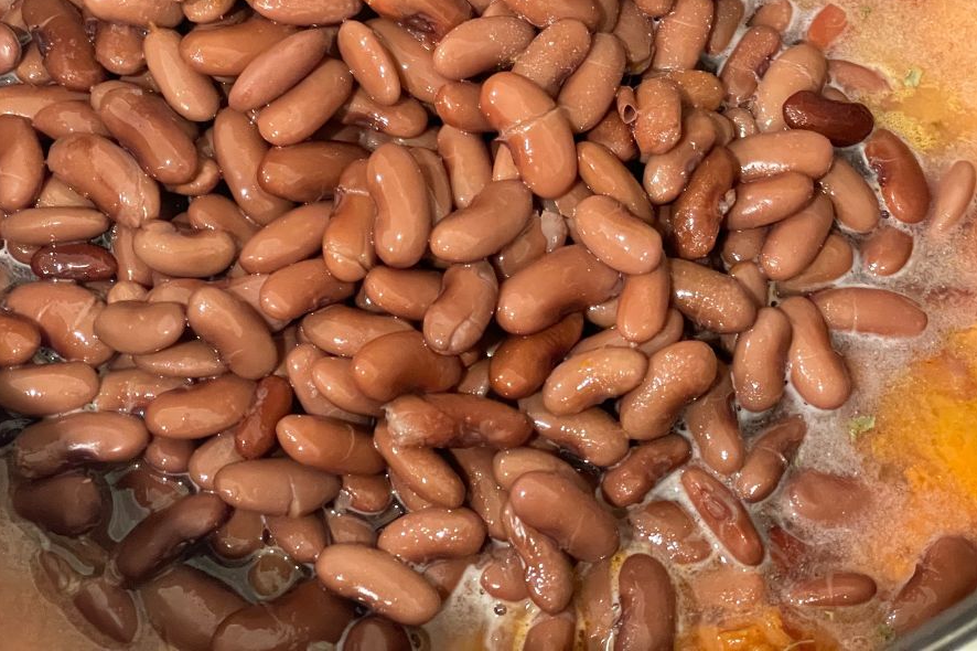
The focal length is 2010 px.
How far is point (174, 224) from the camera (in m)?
0.253
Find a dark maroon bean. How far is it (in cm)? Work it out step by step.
Location: (78, 441)
Edges: (13, 454), (146, 430)
Span in the image = sqrt((146 - 13)^2 + (454 - 430)^2) = 135 px
Actual span ≈ 1.6 cm
Depth = focal length * actual span / span in the image = 2010 * 1.6 / 135 = 23.8 cm
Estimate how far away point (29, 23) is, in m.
0.265
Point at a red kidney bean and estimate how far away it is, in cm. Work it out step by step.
Location: (455, 422)
Edges: (385, 417), (530, 427)
Span in the image = sqrt((530 - 385)^2 + (427 - 417)^2) = 145 px
Actual span ≈ 1.7 cm
Depth = focal length * actual span / span in the image = 2010 * 1.7 / 145 = 23.6 cm
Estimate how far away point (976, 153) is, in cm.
27.5
